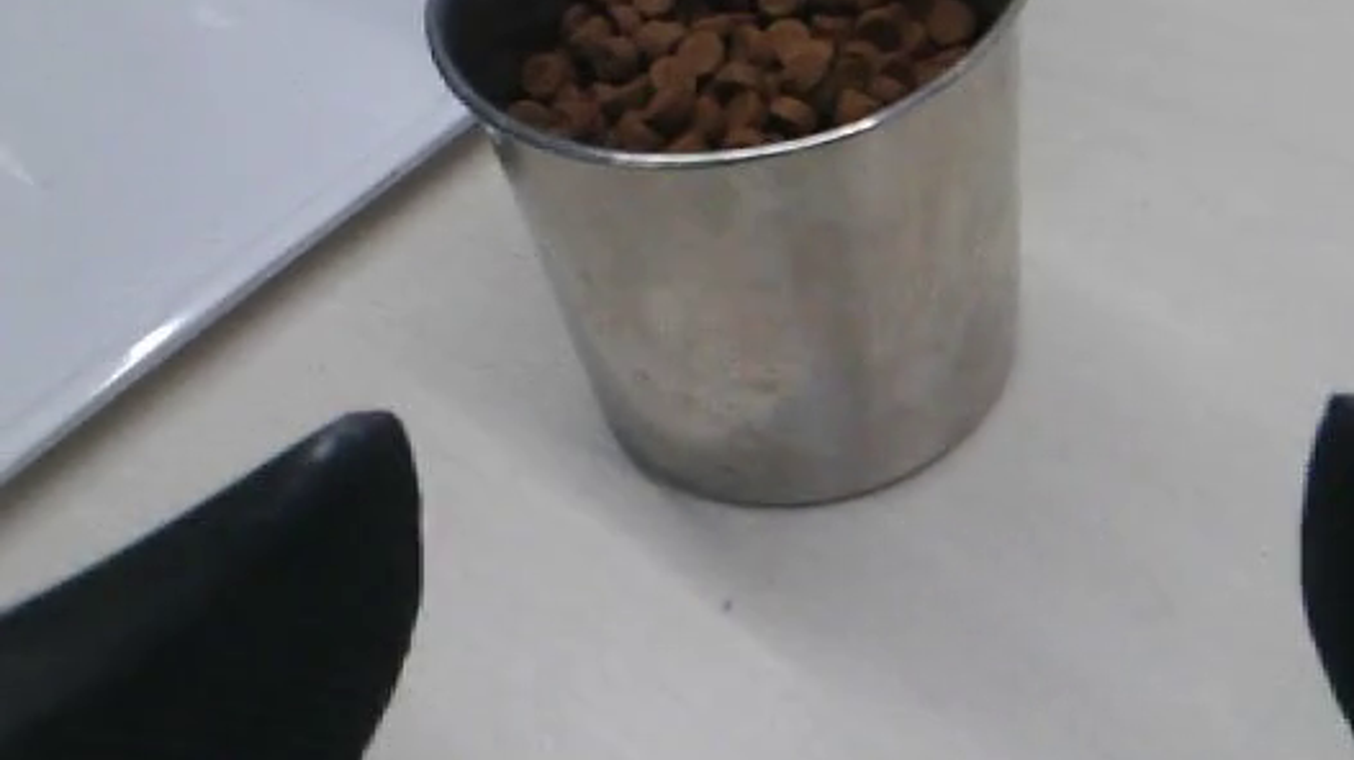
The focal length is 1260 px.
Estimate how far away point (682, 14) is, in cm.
20.1
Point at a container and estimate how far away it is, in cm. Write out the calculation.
Position in the image: (790, 314)
Edge pixels: (490, 137), (1016, 163)
Size in pixels = sqrt((1016 - 490)^2 + (163 - 137)^2) = 527 px
True size ≈ 7.1 cm
Distance = focal length * true size / size in pixels = 1260 * 7.1 / 527 = 17.0 cm
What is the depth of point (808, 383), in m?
0.175
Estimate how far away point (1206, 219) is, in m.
0.235
